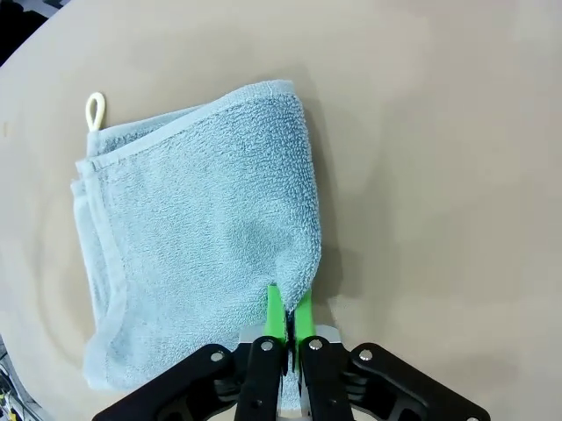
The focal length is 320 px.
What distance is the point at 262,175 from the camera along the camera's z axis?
0.136m

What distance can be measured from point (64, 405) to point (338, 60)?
23.27 inches

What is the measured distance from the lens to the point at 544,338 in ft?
0.401

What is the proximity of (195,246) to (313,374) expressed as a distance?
9.8cm

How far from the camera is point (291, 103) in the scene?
12.6cm

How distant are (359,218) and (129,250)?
5.42 inches

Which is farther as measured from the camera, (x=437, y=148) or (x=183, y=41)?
(x=183, y=41)

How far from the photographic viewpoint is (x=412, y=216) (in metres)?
0.142

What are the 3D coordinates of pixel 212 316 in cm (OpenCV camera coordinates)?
(-3.7, 5.3, 16.3)

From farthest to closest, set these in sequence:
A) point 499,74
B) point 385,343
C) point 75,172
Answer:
1. point 75,172
2. point 385,343
3. point 499,74

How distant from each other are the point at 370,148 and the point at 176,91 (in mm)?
120

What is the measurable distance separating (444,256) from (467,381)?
80 mm

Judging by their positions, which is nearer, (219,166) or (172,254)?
(219,166)

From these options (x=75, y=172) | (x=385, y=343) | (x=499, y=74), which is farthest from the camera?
(x=75, y=172)

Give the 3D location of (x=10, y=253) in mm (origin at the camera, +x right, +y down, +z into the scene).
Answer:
(-381, 52, 325)

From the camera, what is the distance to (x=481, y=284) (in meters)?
0.134

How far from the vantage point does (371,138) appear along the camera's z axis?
14.2 cm

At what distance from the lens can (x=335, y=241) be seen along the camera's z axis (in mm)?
158

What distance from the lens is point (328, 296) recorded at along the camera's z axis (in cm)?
16.4

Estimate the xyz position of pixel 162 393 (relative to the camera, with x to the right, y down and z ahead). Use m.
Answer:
(-0.036, 0.053, 0.081)

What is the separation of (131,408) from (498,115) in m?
0.183

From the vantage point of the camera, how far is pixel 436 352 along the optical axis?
0.147 meters
